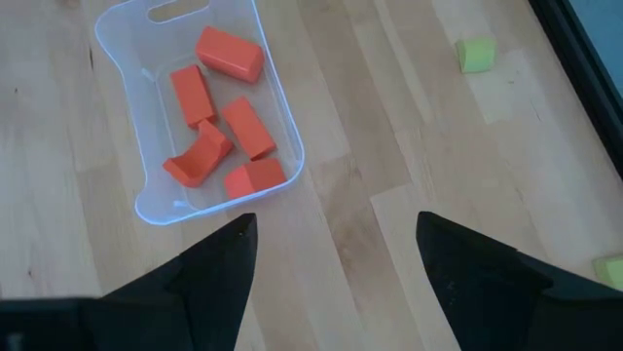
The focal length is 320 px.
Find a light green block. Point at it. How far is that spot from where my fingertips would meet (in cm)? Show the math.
Where the fingertips would meet: at (340, 228), depth ~ 10.9 cm
Light green block: at (477, 48), depth ~ 32.4 cm
Forward = object depth - fingertip depth = 32.4 - 10.9 = 21.5 cm
Right of the fingertips ~ 16.3 cm
Down from the fingertips ~ -15.0 cm
Total distance = sqrt(forward**2 + right**2 + down**2) = sqrt(21.5**2 + 16.3**2 + (-15.0)**2) = 30.9 cm
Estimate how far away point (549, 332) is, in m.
0.055
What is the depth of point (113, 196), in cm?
32.6
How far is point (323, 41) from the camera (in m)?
0.344
